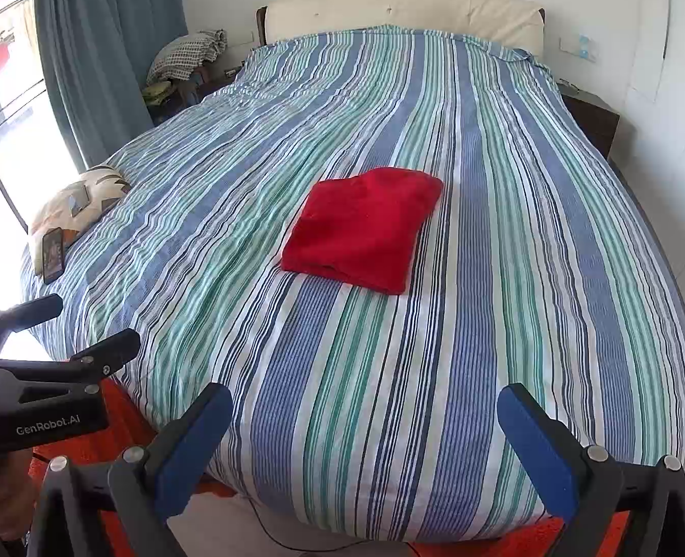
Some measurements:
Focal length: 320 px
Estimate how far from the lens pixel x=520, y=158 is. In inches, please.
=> Close to 23 in.
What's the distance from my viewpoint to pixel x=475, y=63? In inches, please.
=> The depth is 43 in.
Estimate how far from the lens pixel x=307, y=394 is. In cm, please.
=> Pixel x=307, y=394 sits about 32 cm away.
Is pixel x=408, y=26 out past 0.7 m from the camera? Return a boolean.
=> True
